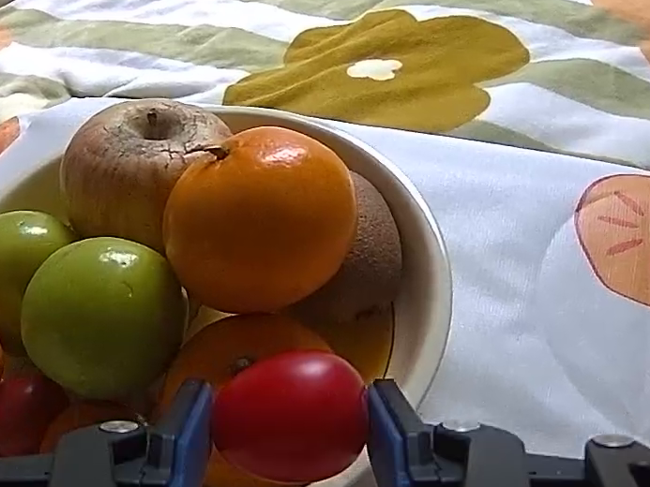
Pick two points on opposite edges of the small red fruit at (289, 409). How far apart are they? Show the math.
True span ≈ 2.7 cm
Edges: (289, 351), (289, 486)
Apparent span = 486 - 351 = 135 px
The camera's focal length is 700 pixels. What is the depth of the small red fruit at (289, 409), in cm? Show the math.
Distance = focal length · true span / apparent span = 700 · 2.7 / 135 = 14.0 cm
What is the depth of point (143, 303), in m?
0.205
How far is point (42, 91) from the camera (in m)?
0.771
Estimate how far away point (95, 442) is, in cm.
9.5
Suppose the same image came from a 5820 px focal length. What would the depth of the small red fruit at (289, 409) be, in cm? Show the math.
Distance = focal length · true span / apparent span = 5820 · 2.7 / 135 = 116.4 cm
